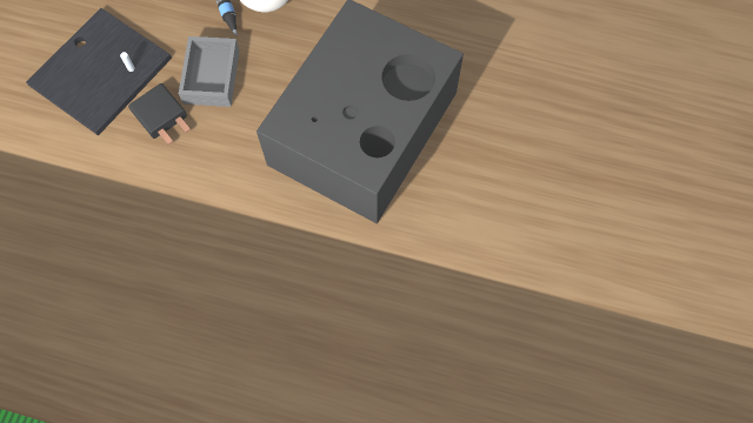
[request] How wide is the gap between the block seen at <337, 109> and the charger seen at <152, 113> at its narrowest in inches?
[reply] 3.5
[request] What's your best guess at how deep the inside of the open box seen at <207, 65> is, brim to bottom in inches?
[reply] 0.7
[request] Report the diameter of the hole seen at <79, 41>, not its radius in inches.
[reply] 0.5
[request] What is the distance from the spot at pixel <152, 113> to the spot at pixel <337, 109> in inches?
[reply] 8.2
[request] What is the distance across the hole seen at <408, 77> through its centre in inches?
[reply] 2.1
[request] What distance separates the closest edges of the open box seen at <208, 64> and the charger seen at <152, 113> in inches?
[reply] 0.2
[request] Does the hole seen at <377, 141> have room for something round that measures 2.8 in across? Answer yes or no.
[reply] no
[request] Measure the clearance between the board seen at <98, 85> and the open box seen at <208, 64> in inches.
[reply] 0.8
